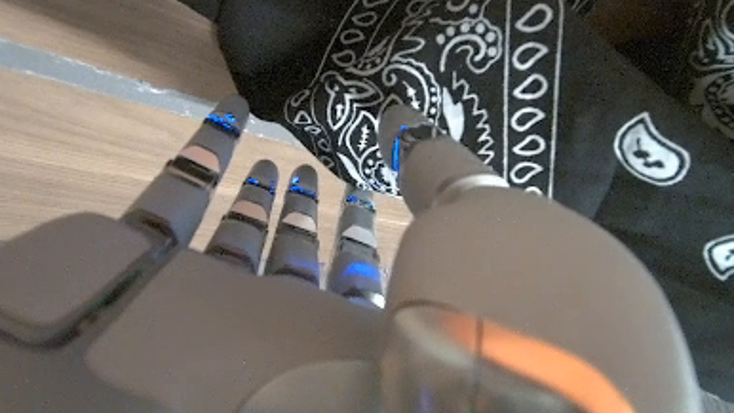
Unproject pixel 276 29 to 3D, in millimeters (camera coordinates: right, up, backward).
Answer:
(-35, 62, -156)

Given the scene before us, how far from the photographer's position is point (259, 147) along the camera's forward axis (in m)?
0.255

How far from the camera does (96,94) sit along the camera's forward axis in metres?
0.190

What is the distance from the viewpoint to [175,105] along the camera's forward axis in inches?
8.13

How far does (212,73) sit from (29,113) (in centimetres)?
9.5

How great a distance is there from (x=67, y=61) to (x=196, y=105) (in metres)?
0.057

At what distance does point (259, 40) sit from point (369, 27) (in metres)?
0.043

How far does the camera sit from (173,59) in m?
0.176

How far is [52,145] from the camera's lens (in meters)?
0.223

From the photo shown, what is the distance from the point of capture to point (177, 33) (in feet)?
0.536

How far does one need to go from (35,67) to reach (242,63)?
8.9cm

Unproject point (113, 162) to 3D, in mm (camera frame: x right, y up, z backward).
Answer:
(-156, 25, -250)

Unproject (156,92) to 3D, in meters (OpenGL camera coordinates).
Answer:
(-0.101, 0.051, -0.195)

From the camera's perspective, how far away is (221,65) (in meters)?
0.184

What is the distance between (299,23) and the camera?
0.509ft

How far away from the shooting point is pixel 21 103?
0.189m
